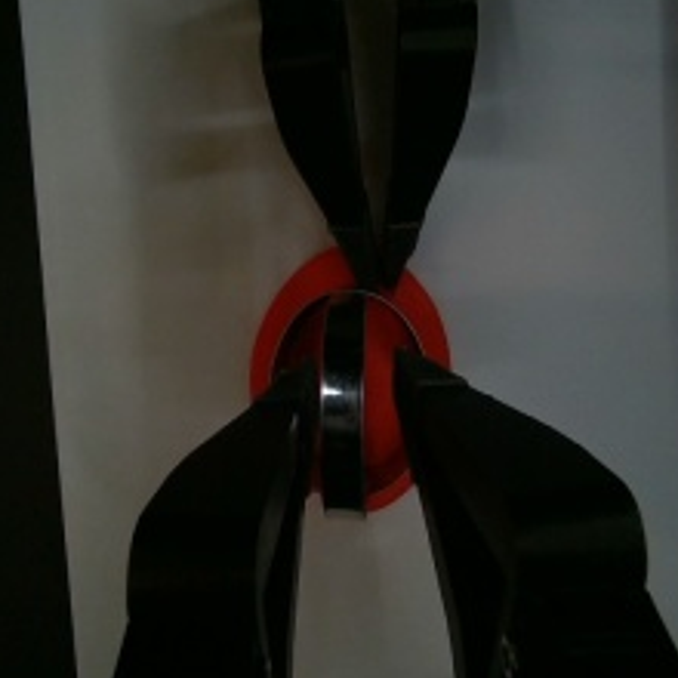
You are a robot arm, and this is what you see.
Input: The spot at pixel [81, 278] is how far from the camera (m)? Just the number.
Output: 0.204
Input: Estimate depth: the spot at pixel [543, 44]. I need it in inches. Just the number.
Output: 7.3
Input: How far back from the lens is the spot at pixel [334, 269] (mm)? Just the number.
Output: 182
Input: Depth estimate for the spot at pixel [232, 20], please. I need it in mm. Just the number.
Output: 193
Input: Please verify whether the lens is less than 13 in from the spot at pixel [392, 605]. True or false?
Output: true
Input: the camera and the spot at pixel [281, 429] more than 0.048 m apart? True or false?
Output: true
